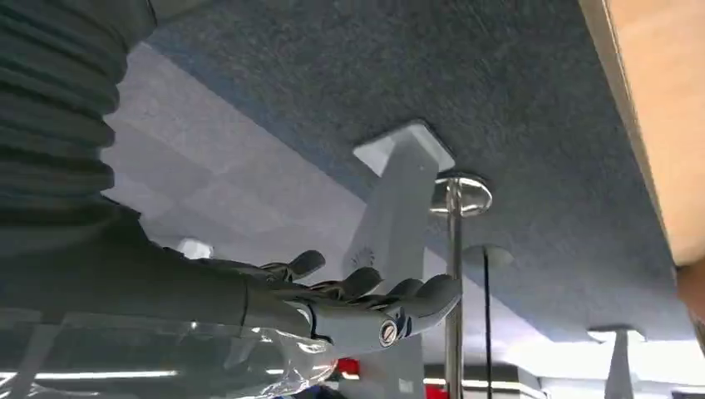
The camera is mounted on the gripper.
1. What is the distance between the camera and pixel x=674, y=306?
1) 349 millimetres 2) 663 millimetres 3) 2389 millimetres 4) 1259 millimetres
3)
2. For the log: distance between pixel x=652, y=174 and pixel x=674, y=306?
1) 2901 millimetres 2) 4101 millimetres
1)
3. So how far away from us is pixel x=652, y=174 in this picture?
1) 465 millimetres 2) 314 millimetres 3) 211 millimetres
2)
4. What's the depth to pixel x=683, y=218?
1) 572 millimetres 2) 357 millimetres
2)
